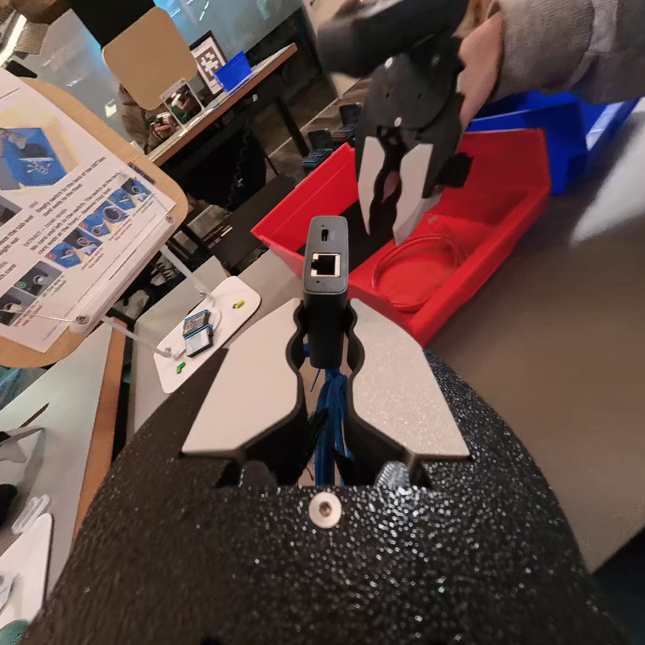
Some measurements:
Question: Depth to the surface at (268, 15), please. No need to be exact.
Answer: 116in.

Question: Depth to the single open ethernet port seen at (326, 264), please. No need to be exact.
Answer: 5in.

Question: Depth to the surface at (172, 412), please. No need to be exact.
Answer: 3in.

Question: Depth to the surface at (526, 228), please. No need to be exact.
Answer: 11in.

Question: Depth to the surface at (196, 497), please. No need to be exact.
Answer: 2in.

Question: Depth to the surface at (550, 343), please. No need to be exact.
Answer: 9in.

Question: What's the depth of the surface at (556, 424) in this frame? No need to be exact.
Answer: 8in.

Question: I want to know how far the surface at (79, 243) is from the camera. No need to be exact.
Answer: 14in.

